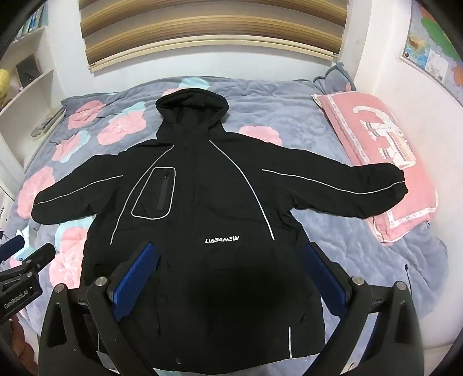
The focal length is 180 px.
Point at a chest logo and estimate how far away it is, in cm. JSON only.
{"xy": [230, 238], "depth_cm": 39.1}
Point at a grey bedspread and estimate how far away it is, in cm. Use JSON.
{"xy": [285, 107], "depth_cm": 72.8}
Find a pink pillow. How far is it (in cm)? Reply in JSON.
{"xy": [367, 130], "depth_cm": 52.7}
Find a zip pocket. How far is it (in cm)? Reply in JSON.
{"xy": [153, 204], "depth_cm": 44.0}
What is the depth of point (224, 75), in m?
0.840
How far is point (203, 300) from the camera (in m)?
0.305
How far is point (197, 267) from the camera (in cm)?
34.8
